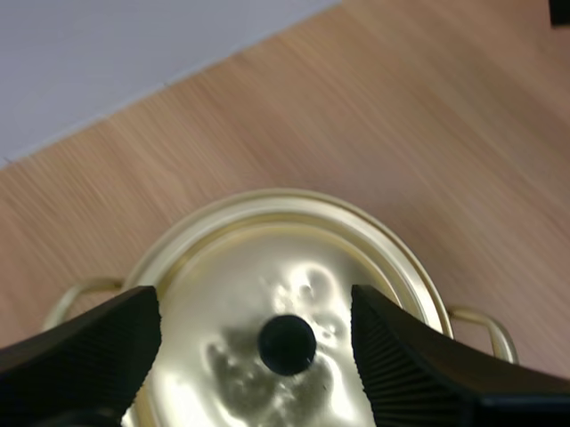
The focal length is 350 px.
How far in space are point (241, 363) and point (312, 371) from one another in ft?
0.111

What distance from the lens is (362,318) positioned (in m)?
0.106

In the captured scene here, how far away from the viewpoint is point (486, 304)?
10.11 inches

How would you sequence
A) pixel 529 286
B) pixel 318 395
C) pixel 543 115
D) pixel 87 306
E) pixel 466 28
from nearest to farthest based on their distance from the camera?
pixel 318 395 < pixel 87 306 < pixel 529 286 < pixel 543 115 < pixel 466 28

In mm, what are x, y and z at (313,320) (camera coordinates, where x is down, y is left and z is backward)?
(54, -11, -174)

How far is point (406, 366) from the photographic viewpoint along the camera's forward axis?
7.3cm

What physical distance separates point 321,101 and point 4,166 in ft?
0.870

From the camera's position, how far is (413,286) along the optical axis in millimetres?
185

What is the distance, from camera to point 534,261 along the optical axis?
0.893 ft

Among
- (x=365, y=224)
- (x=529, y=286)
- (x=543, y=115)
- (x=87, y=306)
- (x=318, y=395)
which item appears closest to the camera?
(x=318, y=395)

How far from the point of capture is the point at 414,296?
0.603 ft

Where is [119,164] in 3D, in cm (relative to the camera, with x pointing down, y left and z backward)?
(-3.9, 13.9, -27.9)

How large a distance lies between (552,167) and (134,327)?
35.4cm

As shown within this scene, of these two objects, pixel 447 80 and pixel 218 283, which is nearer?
pixel 218 283

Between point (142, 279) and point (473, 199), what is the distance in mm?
259

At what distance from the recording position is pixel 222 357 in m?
0.167

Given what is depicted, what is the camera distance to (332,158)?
0.294 m

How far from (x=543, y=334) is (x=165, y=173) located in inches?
12.29

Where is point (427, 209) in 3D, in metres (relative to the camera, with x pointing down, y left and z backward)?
(-0.003, -0.111, -0.283)

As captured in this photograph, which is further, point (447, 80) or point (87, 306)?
point (447, 80)

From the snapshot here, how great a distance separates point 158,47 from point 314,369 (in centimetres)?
29.7

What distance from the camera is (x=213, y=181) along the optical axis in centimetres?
27.9

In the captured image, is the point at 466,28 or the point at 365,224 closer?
the point at 365,224
